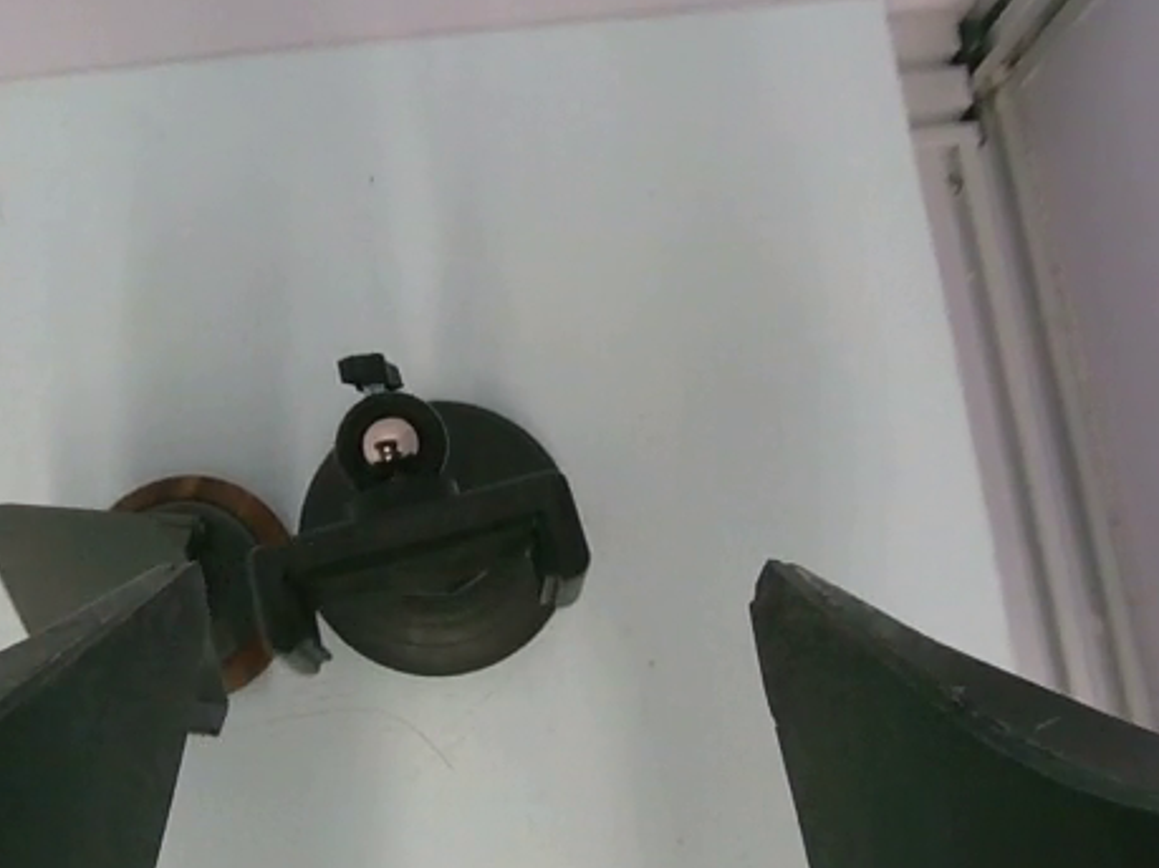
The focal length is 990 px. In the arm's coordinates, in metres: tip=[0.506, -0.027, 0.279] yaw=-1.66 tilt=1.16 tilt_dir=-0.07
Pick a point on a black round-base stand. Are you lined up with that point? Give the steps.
Black round-base stand: at (443, 621)
Going straight down, the gripper lands at: (507, 686)
Offset right in the picture ≈ -0.024 m
Offset up in the picture ≈ 0.024 m
Picture right, in the arm's axes = (cos(yaw), sin(yaw)) = (cos(-1.66), sin(-1.66)) = (-0.089, -0.996)
Picture up, in the arm's axes = (-sin(yaw), cos(yaw)) = (0.996, -0.089)
Move = offset right * picture right + offset up * picture up = -0.024 * (-0.089, -0.996) + 0.024 * (0.996, -0.089) = (0.026, 0.022) m
Target = tip + move = (0.506, -0.027) + (0.026, 0.022) = (0.532, -0.005) m
Distance to move = sqrt(0.026^2 + 0.022^2) = 0.034 m
Lined up (within 0.02 m)? 0.034 >= 0.02, so no
